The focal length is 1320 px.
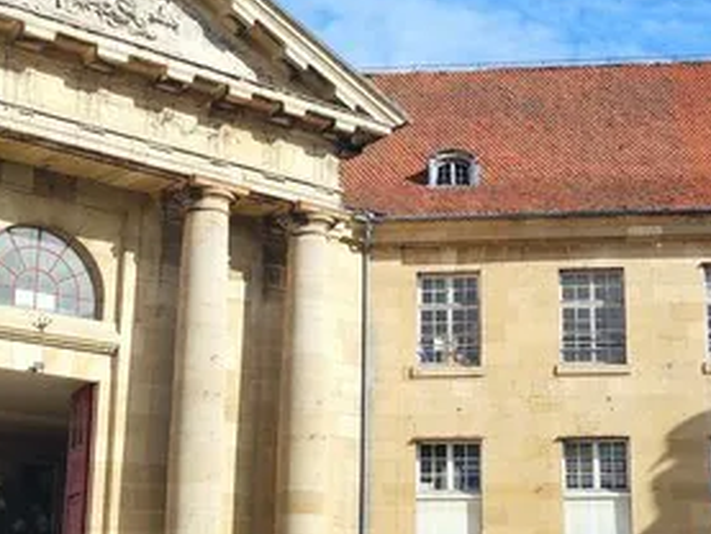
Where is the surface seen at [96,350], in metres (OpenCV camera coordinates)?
(-4.09, 1.33, 21.12)

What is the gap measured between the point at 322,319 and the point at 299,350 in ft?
2.25

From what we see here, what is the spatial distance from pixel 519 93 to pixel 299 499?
11.6m

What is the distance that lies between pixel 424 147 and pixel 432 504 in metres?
7.64

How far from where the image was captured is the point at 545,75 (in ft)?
96.5

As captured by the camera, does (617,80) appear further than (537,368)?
Yes

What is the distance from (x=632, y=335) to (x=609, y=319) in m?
0.58

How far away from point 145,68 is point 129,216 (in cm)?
256

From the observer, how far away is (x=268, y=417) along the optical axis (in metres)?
22.4

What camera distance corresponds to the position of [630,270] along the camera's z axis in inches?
945

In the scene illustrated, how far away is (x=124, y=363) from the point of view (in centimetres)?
2132

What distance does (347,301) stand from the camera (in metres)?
24.2

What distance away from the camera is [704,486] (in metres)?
22.5

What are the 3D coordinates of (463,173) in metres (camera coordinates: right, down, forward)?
(2.11, -1.82, 25.82)

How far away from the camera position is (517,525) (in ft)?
75.1

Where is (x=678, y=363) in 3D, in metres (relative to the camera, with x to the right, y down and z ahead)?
(5.81, 1.72, 23.33)

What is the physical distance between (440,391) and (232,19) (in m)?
7.43

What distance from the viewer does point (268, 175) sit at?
2243 cm

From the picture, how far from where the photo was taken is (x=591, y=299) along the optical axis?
24137 mm

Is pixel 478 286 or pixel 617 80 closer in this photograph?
pixel 478 286
